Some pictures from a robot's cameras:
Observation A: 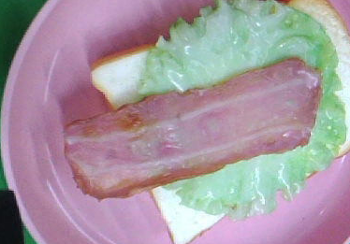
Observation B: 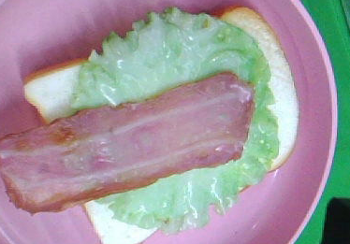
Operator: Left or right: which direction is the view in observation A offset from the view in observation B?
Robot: Left.
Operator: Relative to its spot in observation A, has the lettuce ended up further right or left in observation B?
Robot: Left.
